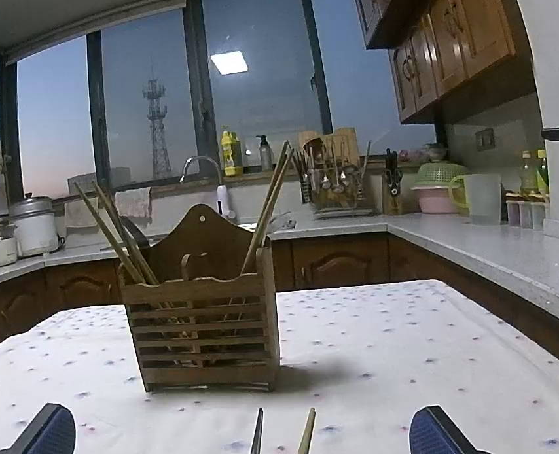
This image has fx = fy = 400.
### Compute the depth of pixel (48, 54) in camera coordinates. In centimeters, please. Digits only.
219.5

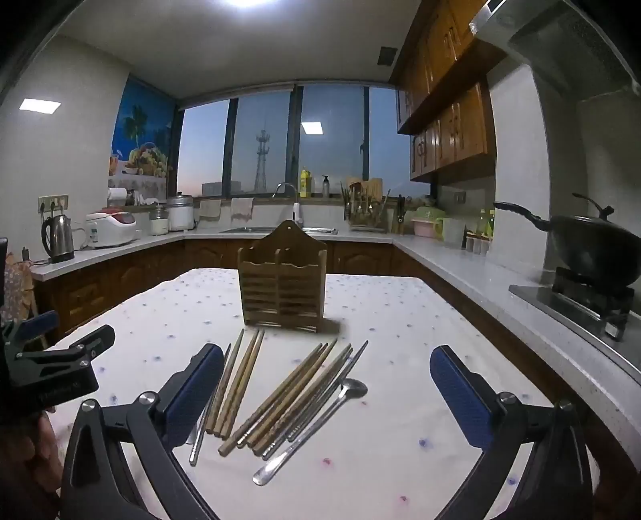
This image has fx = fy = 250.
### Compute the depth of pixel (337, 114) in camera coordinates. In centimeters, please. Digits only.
193.3

